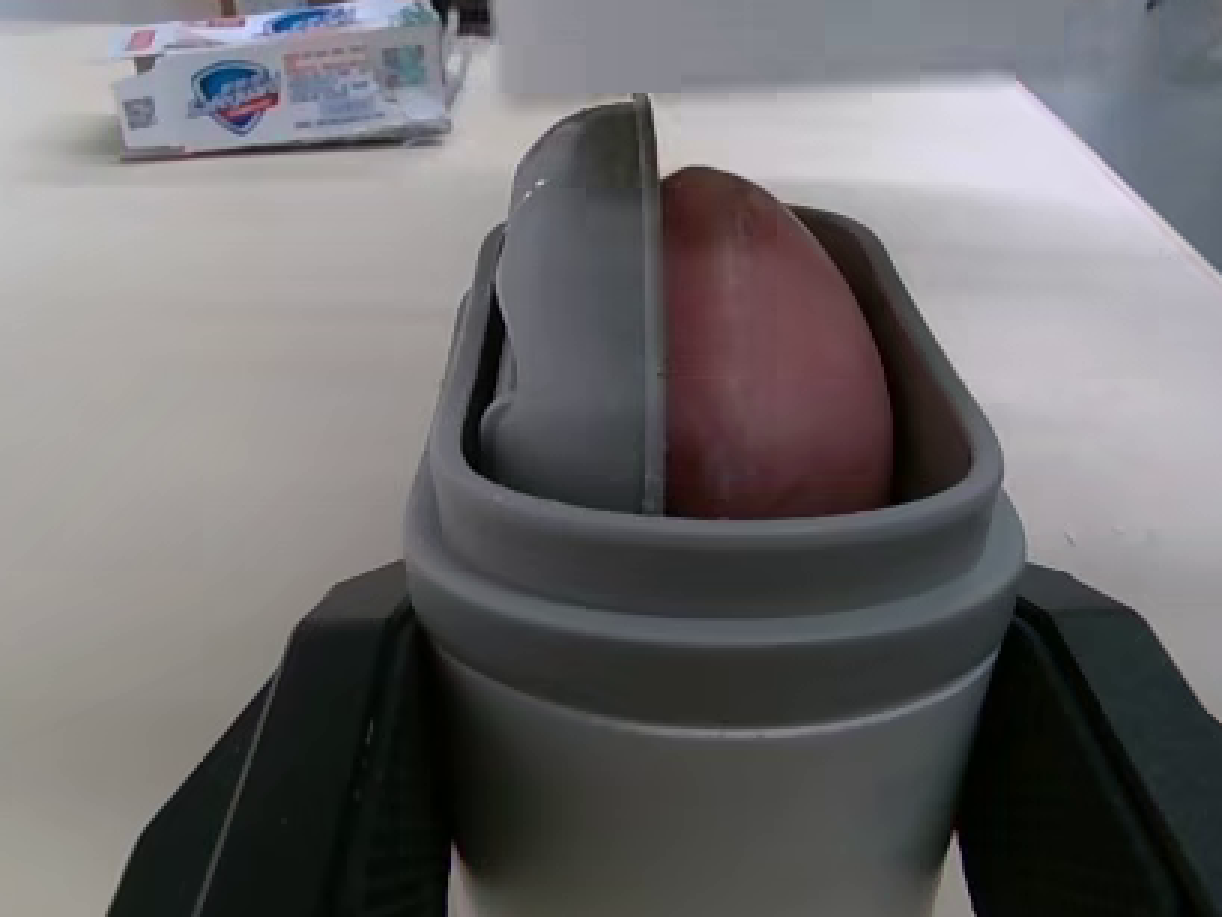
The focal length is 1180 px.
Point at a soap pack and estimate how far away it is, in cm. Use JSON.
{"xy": [282, 73], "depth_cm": 38.9}
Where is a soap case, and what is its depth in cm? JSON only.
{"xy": [691, 915], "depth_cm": 7.9}
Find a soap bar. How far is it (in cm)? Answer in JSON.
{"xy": [781, 356], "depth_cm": 7.8}
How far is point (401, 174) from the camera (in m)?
0.367
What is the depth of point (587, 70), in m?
0.066
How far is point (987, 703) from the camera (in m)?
0.082
